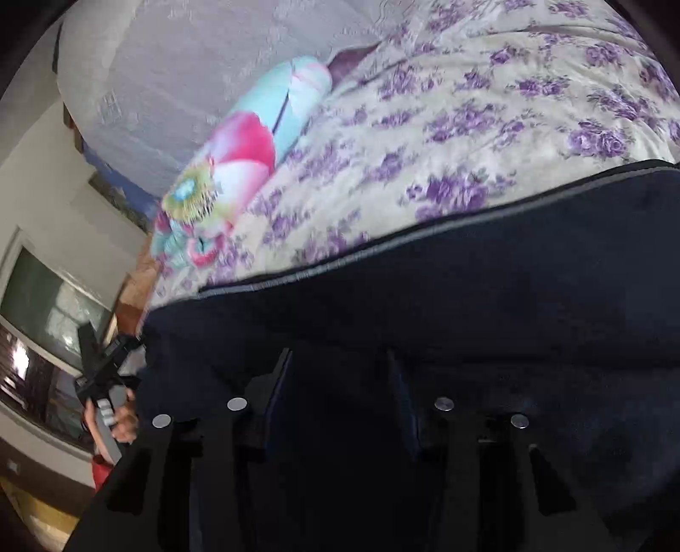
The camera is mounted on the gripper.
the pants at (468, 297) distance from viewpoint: 4.0 inches
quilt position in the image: (255, 140)
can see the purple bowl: No
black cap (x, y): Can't see any black cap
